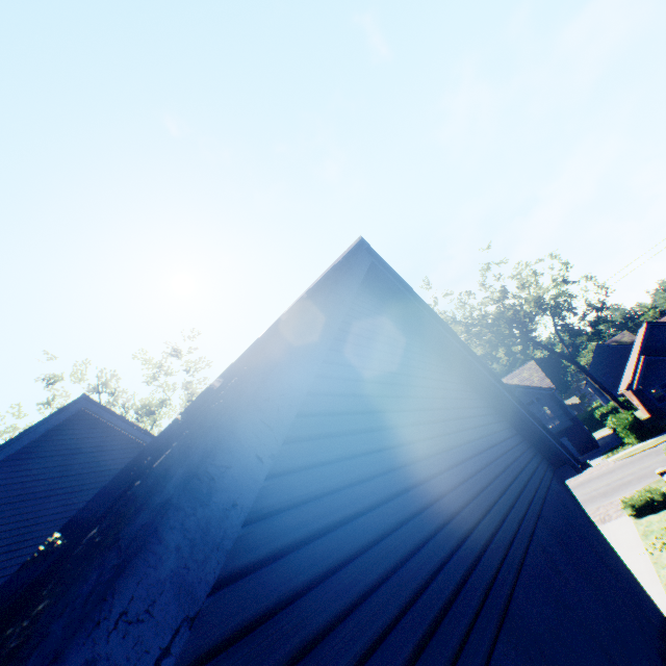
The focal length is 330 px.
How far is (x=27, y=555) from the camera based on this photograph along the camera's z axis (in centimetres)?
790

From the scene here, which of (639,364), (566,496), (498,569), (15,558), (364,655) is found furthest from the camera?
(639,364)

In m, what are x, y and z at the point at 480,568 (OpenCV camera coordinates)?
(1.09, 1.74, 2.46)

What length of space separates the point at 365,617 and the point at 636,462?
27832mm

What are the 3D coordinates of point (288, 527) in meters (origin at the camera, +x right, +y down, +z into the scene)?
(-0.20, 0.88, 1.51)

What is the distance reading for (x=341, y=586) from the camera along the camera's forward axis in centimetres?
151

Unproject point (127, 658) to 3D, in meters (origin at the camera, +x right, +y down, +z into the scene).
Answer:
(-0.37, 0.59, 0.60)

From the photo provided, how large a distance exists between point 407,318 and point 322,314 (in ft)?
12.2

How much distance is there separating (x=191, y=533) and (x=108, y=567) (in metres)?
0.23

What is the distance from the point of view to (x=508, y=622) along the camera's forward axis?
2.28 metres

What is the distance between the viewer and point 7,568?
7.55 metres

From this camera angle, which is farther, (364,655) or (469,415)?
(469,415)

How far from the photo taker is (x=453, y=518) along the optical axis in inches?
104

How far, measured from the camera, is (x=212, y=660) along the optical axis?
102 cm

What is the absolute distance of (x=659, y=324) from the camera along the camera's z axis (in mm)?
32781

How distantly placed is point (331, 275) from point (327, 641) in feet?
7.17

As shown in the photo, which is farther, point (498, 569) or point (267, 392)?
point (498, 569)

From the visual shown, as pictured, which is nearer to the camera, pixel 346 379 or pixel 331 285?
pixel 331 285

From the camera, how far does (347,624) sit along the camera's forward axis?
141 centimetres

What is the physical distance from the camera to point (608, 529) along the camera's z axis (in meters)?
13.3

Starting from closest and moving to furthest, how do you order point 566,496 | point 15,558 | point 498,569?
point 498,569 → point 566,496 → point 15,558

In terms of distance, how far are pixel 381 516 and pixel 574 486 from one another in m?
28.6

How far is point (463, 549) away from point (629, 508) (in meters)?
16.1
